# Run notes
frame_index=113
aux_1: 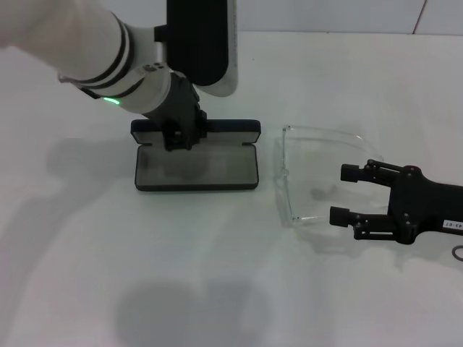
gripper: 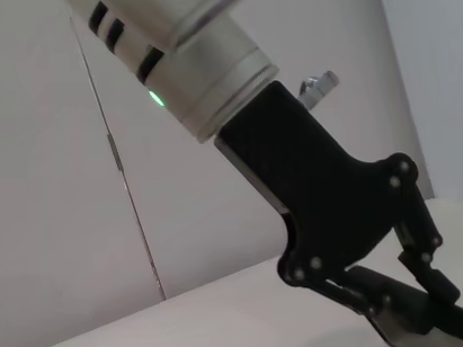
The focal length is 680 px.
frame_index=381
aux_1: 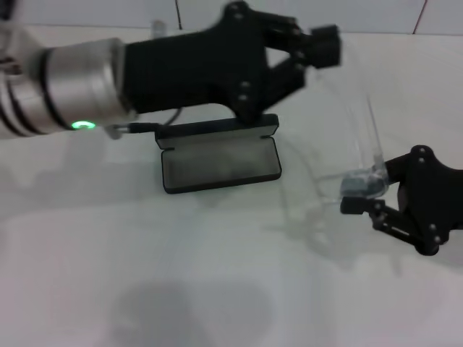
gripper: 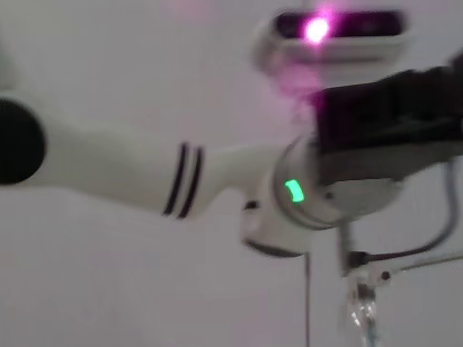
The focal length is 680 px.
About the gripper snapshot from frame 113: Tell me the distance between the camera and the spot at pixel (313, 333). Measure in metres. 0.631 m, roughly.
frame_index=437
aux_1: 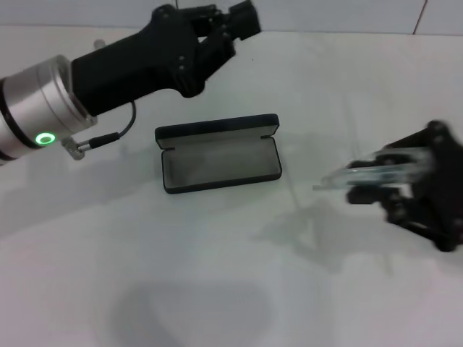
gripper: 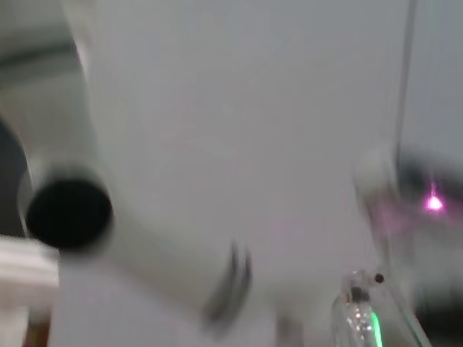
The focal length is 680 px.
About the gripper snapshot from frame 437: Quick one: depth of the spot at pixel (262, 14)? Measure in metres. The spot at pixel (262, 14) sits about 0.860 m away.
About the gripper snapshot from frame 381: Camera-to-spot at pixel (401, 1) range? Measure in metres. I'd say 0.833 m.
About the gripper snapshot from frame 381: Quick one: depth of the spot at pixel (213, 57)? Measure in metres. Looks like 0.838 m.
